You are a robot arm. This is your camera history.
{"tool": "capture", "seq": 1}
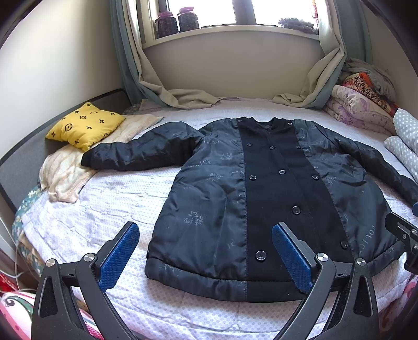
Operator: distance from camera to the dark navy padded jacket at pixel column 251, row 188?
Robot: 0.287 meters.
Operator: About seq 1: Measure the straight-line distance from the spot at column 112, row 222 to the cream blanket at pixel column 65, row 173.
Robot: 0.347 meters.
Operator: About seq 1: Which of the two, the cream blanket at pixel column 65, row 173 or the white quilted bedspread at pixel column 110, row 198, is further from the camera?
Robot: The cream blanket.
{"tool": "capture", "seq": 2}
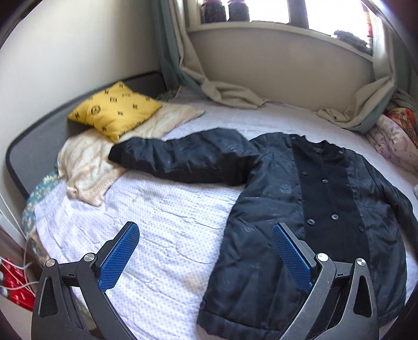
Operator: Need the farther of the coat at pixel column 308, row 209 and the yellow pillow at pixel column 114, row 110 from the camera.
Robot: The yellow pillow.
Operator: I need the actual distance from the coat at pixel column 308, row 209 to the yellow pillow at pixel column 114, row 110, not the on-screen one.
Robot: 0.708 meters.
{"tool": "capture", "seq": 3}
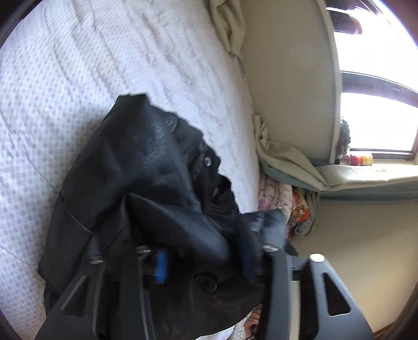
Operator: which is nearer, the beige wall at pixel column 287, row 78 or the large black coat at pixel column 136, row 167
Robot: The large black coat.
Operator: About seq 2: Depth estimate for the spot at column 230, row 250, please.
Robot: 0.215 meters.
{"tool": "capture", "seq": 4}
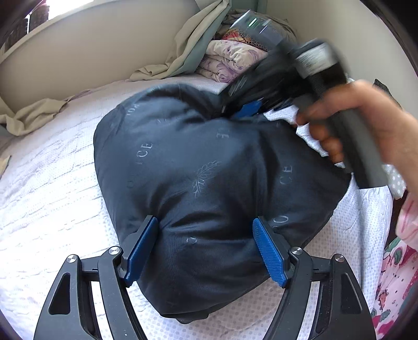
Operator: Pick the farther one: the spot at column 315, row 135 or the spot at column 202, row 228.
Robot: The spot at column 315, row 135.
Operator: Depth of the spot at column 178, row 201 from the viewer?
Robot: 0.116 meters.
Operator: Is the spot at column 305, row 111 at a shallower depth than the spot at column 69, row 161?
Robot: Yep.
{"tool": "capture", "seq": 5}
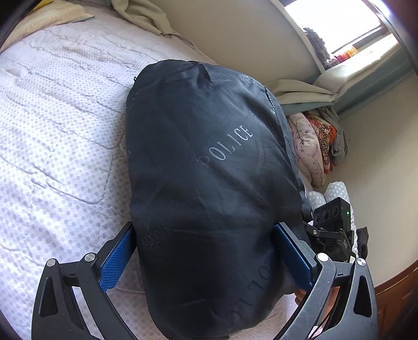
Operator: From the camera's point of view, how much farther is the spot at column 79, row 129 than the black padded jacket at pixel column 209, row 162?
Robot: 0.037 meters.
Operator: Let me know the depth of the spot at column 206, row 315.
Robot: 0.067 meters.
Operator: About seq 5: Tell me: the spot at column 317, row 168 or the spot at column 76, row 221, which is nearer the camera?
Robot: The spot at column 76, row 221.
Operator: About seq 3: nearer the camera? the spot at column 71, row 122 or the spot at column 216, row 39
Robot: The spot at column 71, row 122.
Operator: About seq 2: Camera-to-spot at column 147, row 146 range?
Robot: 0.436 meters.
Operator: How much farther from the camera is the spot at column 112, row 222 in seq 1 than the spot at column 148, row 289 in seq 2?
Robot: 0.081 meters.
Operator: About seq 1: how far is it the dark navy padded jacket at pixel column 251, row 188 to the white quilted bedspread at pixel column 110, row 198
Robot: 0.321 meters.
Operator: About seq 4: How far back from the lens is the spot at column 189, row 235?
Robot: 0.103 meters.
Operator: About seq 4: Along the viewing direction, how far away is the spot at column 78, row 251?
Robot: 0.167 meters.
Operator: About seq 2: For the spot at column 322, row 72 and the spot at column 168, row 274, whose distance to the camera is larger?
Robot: The spot at column 322, row 72.
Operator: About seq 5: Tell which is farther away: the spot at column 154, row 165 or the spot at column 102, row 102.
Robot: The spot at column 102, row 102.
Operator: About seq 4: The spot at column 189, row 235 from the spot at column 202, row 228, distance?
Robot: 0.010 meters.
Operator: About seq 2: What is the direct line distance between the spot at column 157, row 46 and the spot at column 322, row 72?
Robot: 1.130 meters.
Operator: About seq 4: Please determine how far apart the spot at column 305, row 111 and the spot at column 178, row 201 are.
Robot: 0.135 meters.
